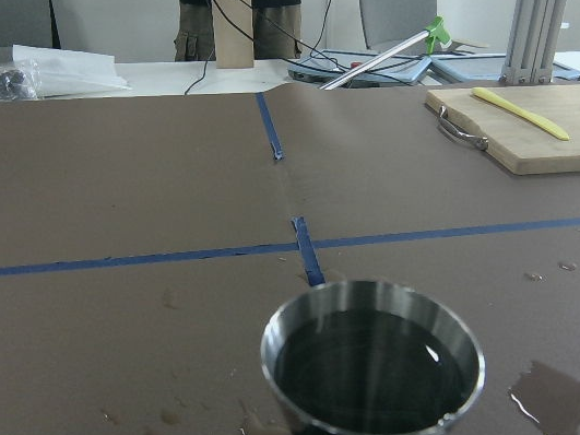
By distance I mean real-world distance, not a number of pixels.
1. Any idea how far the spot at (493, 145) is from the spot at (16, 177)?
The vector from the spot at (493, 145) to the spot at (16, 177) has a length of 0.453 meters.
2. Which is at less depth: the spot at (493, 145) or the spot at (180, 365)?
Looking at the spot at (493, 145) and the spot at (180, 365), the camera sits closer to the spot at (180, 365).
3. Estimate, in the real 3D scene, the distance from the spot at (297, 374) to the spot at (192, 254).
The distance separating the spot at (297, 374) and the spot at (192, 254) is roughly 0.221 meters.
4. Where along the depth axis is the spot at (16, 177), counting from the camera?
The range from the camera to the spot at (16, 177) is 0.469 meters.
